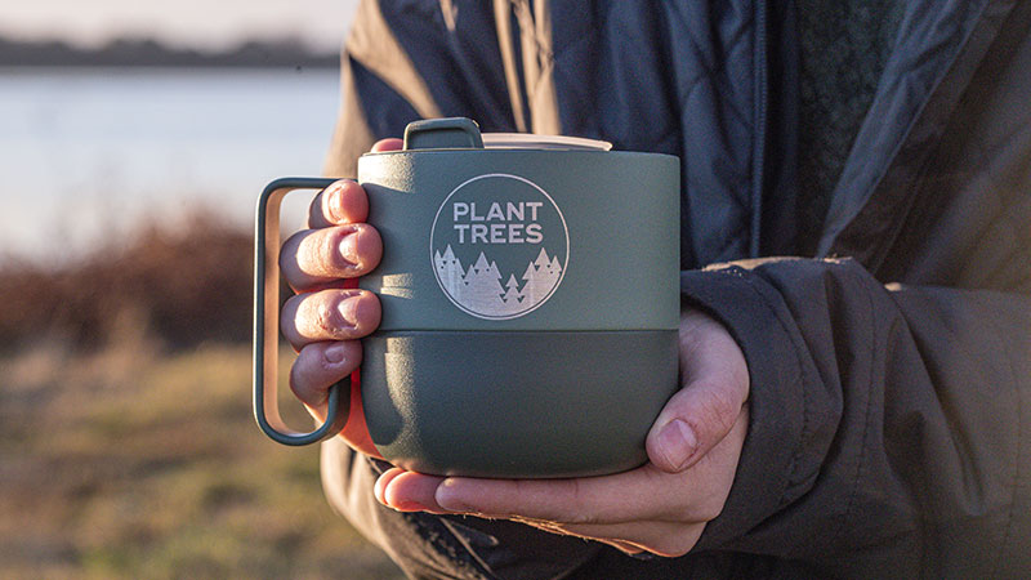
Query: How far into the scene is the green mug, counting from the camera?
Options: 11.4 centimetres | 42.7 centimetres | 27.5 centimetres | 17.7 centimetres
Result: 42.7 centimetres
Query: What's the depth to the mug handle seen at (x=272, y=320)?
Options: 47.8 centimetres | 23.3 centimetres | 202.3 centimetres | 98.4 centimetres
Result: 47.8 centimetres
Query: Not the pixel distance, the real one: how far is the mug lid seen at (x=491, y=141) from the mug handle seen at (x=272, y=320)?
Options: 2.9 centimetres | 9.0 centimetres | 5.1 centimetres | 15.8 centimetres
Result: 9.0 centimetres
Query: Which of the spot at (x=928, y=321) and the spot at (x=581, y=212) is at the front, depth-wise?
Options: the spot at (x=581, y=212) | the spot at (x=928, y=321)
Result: the spot at (x=581, y=212)
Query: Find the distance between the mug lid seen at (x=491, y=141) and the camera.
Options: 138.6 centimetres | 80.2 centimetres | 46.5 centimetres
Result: 46.5 centimetres
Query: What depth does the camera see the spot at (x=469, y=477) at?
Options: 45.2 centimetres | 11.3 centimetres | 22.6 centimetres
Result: 45.2 centimetres
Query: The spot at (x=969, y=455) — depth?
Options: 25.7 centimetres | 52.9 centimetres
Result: 52.9 centimetres
